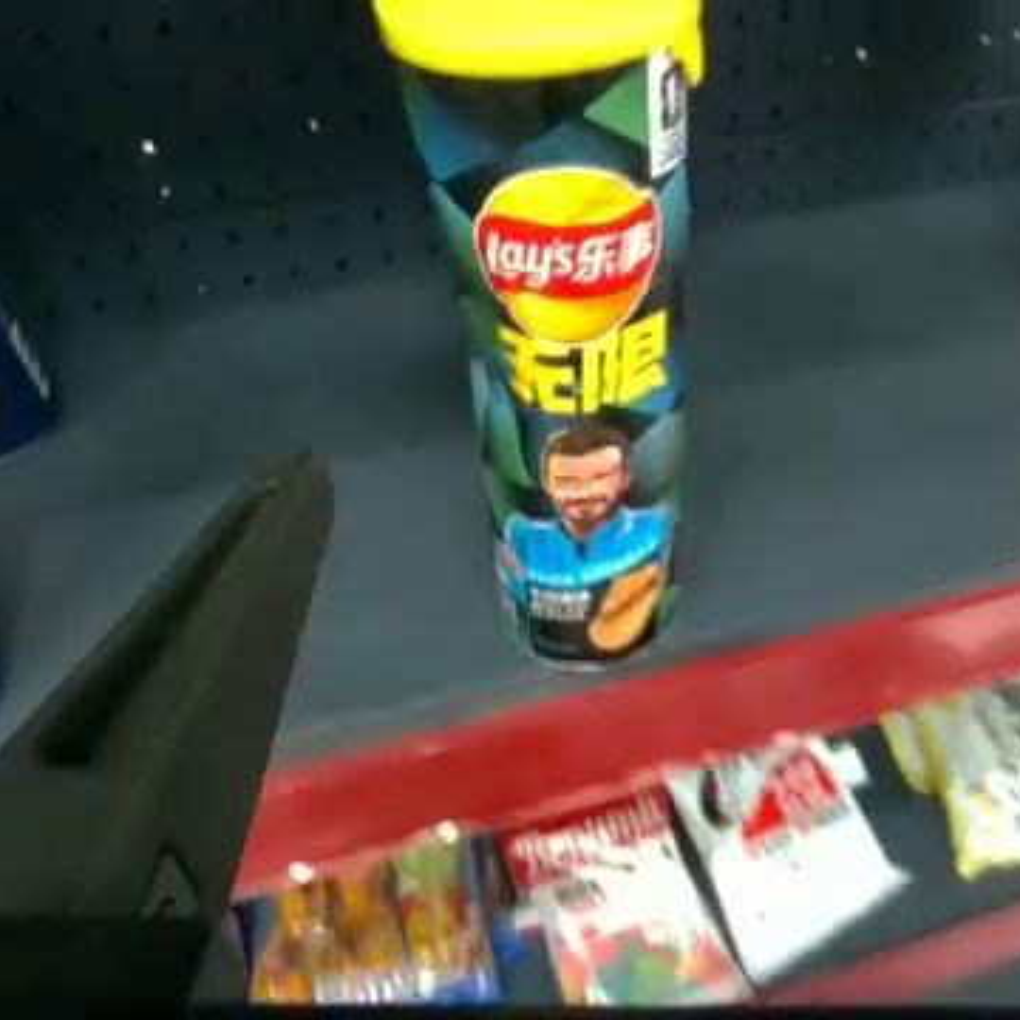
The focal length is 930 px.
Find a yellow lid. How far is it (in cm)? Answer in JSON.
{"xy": [562, 52], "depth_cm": 17.5}
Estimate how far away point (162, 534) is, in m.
0.370
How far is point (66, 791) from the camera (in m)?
0.075
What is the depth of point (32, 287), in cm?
45.9
